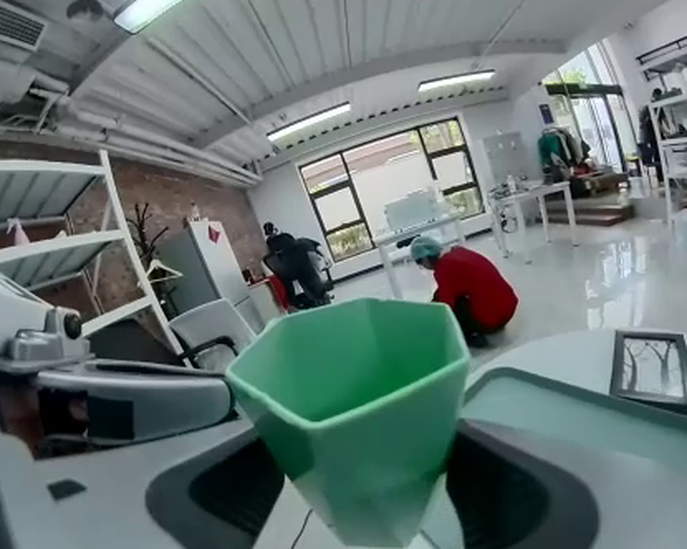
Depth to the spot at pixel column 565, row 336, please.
32 cm.
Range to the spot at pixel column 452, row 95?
406 cm.
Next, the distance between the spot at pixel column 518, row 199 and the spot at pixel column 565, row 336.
253 cm.
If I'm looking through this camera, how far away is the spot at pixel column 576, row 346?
29 cm.
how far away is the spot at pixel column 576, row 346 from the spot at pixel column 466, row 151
547 cm.
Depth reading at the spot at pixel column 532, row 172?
403 cm.
